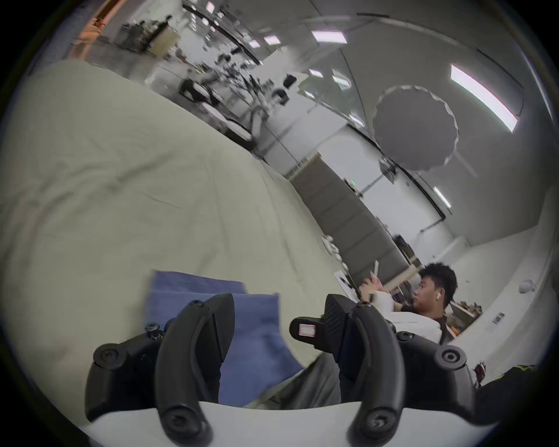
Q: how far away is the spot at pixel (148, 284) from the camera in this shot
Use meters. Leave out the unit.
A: 0.159
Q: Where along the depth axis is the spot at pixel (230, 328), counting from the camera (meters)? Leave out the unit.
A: 0.090
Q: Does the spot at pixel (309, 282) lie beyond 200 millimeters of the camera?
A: Yes
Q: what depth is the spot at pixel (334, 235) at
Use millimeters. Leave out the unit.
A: 1103
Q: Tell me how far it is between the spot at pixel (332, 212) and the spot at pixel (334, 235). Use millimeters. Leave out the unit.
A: 173
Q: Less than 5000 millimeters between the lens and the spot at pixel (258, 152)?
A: Yes
